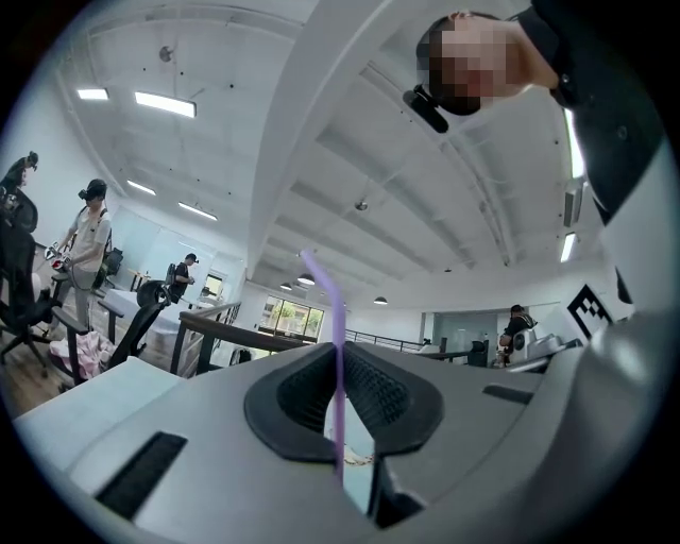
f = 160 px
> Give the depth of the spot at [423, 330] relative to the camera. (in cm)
I'd say 540.8 centimetres.
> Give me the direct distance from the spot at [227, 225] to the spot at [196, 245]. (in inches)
roughly 46.4 inches
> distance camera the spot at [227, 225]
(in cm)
Close to 444.9 centimetres.
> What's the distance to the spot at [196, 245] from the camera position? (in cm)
The spot at [196, 245] sits about 376.4 centimetres away.
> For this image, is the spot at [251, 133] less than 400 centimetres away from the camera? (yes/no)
yes
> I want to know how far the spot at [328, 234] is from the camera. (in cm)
I'd estimate 464.9 centimetres.
